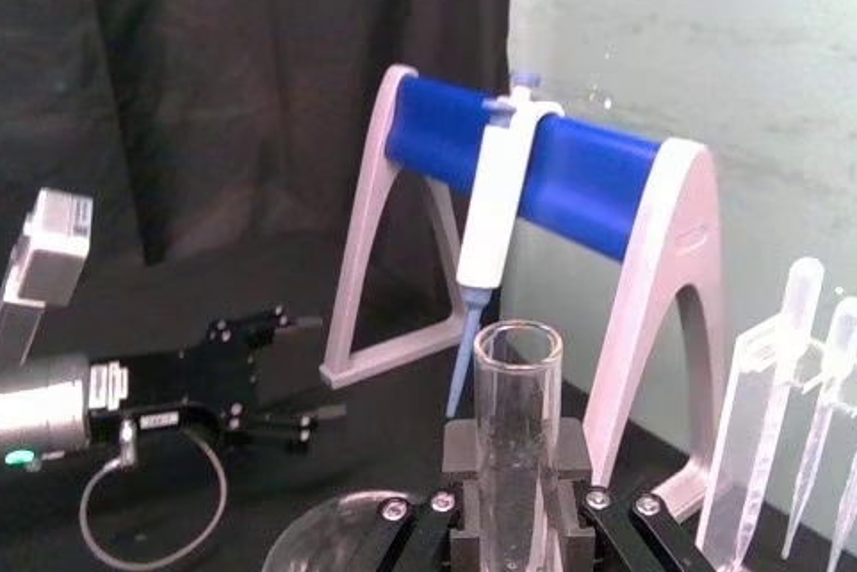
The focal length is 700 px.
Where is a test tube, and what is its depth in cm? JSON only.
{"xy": [519, 353], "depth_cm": 14.2}
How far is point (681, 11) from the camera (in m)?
0.79
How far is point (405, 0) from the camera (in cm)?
89.6
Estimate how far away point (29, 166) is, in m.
0.72
